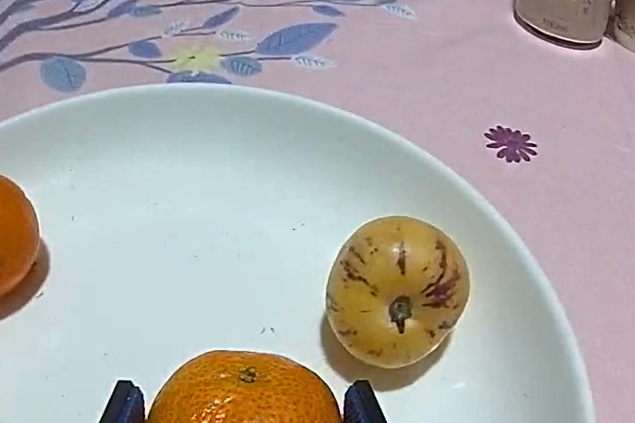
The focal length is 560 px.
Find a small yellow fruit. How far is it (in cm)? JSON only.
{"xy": [399, 285], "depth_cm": 13.9}
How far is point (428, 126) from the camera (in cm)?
24.7
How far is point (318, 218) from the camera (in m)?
0.20
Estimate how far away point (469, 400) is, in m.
0.15
